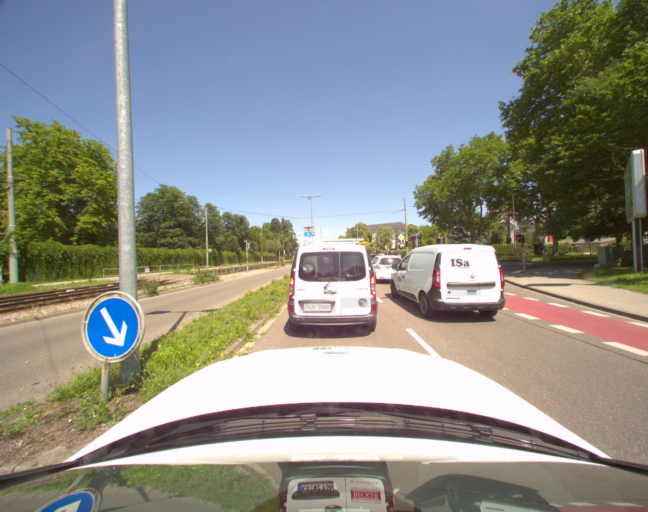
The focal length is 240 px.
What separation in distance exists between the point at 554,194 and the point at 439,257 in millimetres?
21163

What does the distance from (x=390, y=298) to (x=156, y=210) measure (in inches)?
2034

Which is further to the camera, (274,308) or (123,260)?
(123,260)

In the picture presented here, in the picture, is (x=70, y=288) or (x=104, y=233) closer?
(x=70, y=288)

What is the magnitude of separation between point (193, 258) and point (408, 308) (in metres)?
39.3

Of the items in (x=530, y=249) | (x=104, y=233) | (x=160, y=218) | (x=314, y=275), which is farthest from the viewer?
(x=530, y=249)

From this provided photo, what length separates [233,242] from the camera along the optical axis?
2199 inches

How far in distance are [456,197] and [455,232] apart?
25102 mm

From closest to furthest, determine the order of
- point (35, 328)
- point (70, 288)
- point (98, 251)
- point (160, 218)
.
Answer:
point (35, 328) → point (70, 288) → point (98, 251) → point (160, 218)

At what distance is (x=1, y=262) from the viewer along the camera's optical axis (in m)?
15.9

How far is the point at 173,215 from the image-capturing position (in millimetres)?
43455

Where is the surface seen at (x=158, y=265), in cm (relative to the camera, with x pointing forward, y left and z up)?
(3045, 2141, -136)

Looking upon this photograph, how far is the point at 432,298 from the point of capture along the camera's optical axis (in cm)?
548

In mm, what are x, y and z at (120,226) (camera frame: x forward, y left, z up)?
(25218, 21610, 2921)

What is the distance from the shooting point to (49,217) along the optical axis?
23775 mm

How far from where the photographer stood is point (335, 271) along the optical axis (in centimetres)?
450

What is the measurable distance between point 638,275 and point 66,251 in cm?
3529

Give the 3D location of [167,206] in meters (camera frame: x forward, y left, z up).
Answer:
(40.44, 26.94, 7.85)

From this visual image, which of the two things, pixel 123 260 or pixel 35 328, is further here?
pixel 123 260

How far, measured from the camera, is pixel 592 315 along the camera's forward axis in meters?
5.77

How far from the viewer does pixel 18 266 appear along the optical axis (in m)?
16.4

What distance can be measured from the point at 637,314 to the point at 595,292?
3.09 m

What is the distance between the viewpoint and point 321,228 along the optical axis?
60753 mm
